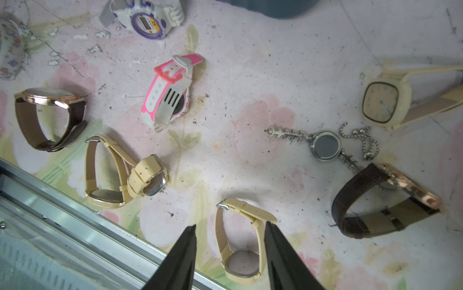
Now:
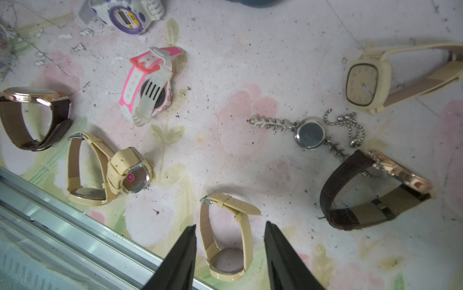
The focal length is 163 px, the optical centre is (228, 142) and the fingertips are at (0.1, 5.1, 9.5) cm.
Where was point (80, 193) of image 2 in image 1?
[98, 196]
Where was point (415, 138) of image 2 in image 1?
[426, 153]
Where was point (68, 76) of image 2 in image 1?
[83, 77]
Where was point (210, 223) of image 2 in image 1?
[224, 226]
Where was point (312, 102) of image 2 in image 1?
[329, 114]
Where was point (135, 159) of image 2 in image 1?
[158, 167]
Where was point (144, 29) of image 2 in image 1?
[163, 35]
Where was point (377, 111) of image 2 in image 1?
[393, 128]
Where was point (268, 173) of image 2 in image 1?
[282, 180]
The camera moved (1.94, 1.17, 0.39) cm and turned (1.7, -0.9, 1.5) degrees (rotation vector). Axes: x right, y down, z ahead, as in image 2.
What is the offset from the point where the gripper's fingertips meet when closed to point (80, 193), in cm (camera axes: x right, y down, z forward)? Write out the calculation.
In image 1: (98, 196)
Lens distortion: small
With the camera's turn undone = (98, 196) rotated by (-1.7, 0.9, -1.5) degrees = (102, 204)
Disparity in x = 102 - 80 = 22 px
Pixels from centre = 102 - 228 = -126 px
Depth = (focal length · move right - pixels from centre · move ahead) / disparity = (163 · 1.94 - (-126) · 0.39) / 22 = (316.22 - (-49.14)) / 22 = 365.36 / 22 = 16.6 cm
Right of the camera ≈ -15.2 cm
Down from the camera ≈ 4.9 cm
From the fingertips = (right, down, depth) - fingertips = (-15.2, 4.9, 16.6) - (0.1, 5.1, 9.5) = (-15.3, -0.2, 7.1) cm
Between the fingers? no
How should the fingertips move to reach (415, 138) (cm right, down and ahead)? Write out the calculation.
In image 1: (426, 153)
Lens distortion: small
With the camera's turn undone = (426, 153) rotated by (-1.7, 0.9, -1.5) degrees = (433, 153)
Disparity in x = 433 - 415 = 18 px
Pixels from centre = 433 - 228 = 205 px
Depth = (focal length · move right - pixels from centre · move ahead) / disparity = (163 · 1.94 - 205 · 0.39) / 18 = (316.22 - 79.95) / 18 = 236.27 / 18 = 13.1 cm
Right of the camera = (x - centre x) · depth / focal length = (415 - 228) · 13.1 / 163 = 15.0 cm
Down from the camera = (y - centre y) · depth / focal length = (138 - 142) · 13.1 / 163 = -0.3 cm
From the fingertips = (right, down, depth) - fingertips = (15.0, -0.3, 13.1) - (0.1, 5.1, 9.5) = (14.9, -5.4, 3.6) cm
Between the fingers? no
